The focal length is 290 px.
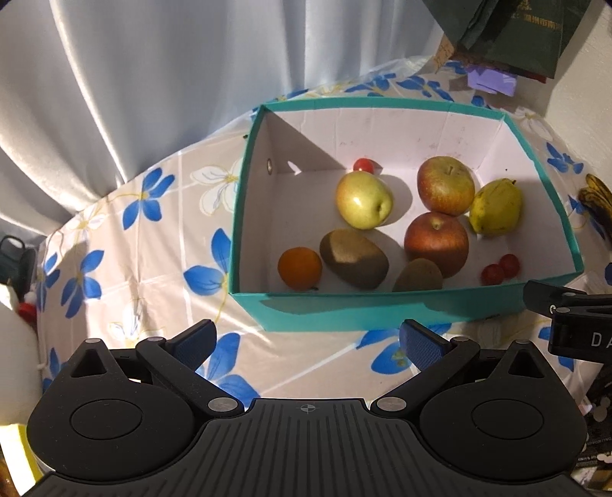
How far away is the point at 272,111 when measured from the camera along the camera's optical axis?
27.3 cm

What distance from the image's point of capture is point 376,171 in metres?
0.350

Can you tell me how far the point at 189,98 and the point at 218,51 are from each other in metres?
0.085

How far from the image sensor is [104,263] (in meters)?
0.324

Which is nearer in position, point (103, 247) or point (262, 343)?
point (262, 343)

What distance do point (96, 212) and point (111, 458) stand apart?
1.521 feet

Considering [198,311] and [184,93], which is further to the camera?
[184,93]

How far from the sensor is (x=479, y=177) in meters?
0.336

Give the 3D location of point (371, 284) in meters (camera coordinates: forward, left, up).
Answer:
(0.255, -0.060, -0.029)

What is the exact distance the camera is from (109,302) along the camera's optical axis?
0.972 ft

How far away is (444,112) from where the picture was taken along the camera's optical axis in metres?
0.265

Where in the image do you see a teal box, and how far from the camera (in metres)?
[383,308], 0.191 metres

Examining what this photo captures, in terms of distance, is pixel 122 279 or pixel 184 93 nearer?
pixel 122 279

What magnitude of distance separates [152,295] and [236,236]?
17.5 centimetres

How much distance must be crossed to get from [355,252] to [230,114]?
0.333m

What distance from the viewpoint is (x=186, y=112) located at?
14.78 inches

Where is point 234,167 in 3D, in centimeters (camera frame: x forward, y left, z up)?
(37.6, 9.9, 11.8)

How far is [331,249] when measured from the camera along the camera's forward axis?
26.6cm

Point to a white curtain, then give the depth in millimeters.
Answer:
[153,77], 292 millimeters
